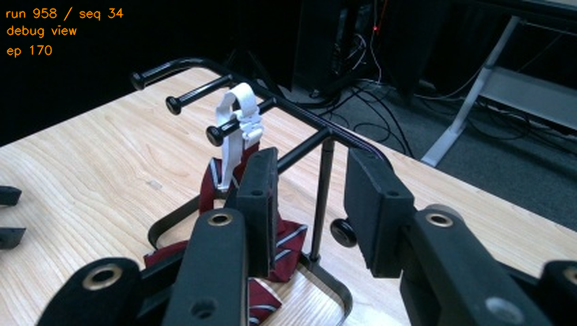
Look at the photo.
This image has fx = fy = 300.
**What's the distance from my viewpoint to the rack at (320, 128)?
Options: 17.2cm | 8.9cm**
17.2cm

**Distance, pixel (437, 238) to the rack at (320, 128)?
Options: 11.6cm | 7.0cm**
11.6cm

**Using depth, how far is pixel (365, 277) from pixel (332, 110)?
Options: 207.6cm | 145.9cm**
145.9cm

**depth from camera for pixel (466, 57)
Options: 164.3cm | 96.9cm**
164.3cm

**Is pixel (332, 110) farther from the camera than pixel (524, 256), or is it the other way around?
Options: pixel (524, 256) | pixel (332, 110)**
pixel (332, 110)

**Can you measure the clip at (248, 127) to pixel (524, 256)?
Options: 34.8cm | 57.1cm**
34.8cm

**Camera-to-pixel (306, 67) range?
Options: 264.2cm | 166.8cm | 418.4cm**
166.8cm

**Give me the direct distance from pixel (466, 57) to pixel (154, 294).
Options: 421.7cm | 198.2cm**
198.2cm

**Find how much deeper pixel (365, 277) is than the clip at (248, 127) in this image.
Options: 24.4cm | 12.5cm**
12.5cm

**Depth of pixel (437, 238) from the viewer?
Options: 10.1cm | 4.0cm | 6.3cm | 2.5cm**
6.3cm

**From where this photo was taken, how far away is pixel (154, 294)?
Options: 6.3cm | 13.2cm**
6.3cm

